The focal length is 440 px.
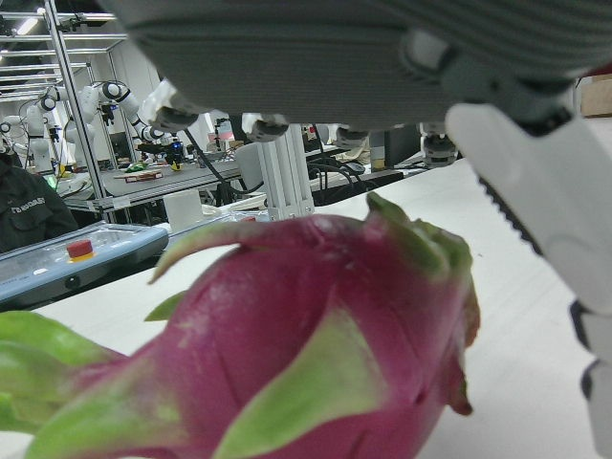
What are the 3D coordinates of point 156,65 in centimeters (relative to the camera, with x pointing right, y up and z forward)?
(-2.9, 3.1, 8.4)

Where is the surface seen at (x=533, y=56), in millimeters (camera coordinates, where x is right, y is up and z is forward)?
(34, 25, 66)

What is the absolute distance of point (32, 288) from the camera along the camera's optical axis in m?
0.488

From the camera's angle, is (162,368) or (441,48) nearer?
(441,48)

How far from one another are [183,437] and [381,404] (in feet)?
0.180

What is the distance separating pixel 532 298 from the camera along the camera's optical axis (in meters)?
0.300

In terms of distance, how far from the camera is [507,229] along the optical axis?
0.449 m

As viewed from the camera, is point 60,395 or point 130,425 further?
point 60,395

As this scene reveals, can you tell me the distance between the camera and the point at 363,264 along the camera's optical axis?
13.6 centimetres

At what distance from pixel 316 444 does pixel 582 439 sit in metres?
0.124

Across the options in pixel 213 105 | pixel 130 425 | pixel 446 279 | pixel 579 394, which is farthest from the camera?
pixel 579 394

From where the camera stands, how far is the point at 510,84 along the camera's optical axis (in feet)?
0.228

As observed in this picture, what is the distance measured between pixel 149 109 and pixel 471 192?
57.1cm

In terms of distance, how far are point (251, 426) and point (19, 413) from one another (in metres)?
0.100

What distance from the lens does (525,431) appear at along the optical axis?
0.610ft

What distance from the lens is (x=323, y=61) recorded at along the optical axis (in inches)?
3.10

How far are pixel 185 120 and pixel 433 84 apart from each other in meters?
0.087

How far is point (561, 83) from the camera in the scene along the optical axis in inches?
2.73

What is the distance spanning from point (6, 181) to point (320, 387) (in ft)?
4.878

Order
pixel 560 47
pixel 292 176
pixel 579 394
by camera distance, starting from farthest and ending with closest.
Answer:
pixel 292 176, pixel 579 394, pixel 560 47

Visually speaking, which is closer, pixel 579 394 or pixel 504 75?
pixel 504 75

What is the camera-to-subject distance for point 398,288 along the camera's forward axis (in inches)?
5.24

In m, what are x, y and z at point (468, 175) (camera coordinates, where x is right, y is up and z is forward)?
(0.280, 0.091, 0.769)
